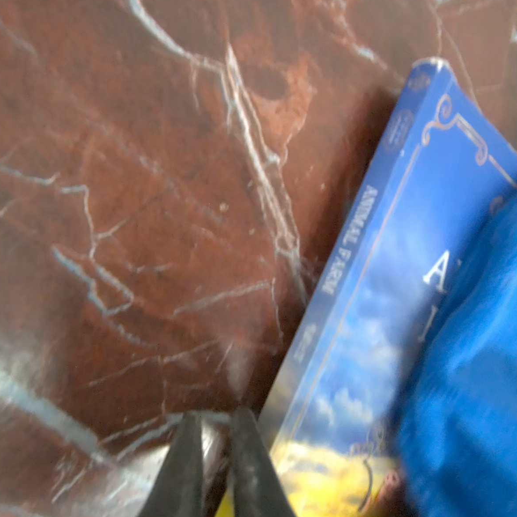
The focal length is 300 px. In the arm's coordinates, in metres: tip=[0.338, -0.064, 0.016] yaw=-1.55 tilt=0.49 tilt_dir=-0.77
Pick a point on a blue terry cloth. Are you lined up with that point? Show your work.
Blue terry cloth: pixel (508, 367)
Going straight down, the gripper lands at: (211, 411)
Error right in the image: about 0.126 m
Error up in the image: about 0.001 m
Image right, in the arm's axes = (cos(yaw), sin(yaw)) = (cos(-1.55), sin(-1.55)) = (0.021, -1.000)
Image up, in the arm's axes = (-sin(yaw), cos(yaw)) = (1.000, 0.021)
Move = error right * image right + error up * image up = 0.126 * (0.021, -1.000) + 0.001 * (1.000, 0.021) = (0.004, -0.126) m
Goal = tip + move = (0.338, -0.064) + (0.004, -0.126) = (0.342, -0.190) m
Distance to move = sqrt(0.004^2 + (-0.126)^2) = 0.126 m
Lined up (within 0.02 m)? 0.126 >= 0.02, so no
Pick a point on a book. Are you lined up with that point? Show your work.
Book: pixel (444, 173)
Going straight down, the gripper lands at: (211, 411)
Error right in the image: about 0.083 m
Error up in the image: about 0.075 m
Image right, in the arm's axes = (cos(yaw), sin(yaw)) = (cos(-1.55), sin(-1.55)) = (0.021, -1.000)
Image up, in the arm's axes = (-sin(yaw), cos(yaw)) = (1.000, 0.021)
Move = error right * image right + error up * image up = 0.083 * (0.021, -1.000) + 0.075 * (1.000, 0.021) = (0.077, -0.081) m
Goal = tip + move = (0.338, -0.064) + (0.077, -0.081) = (0.415, -0.145) m
Distance to move = sqrt(0.077^2 + (-0.081)^2) = 0.112 m
Lined up (within 0.02 m)? 0.112 >= 0.02, so no
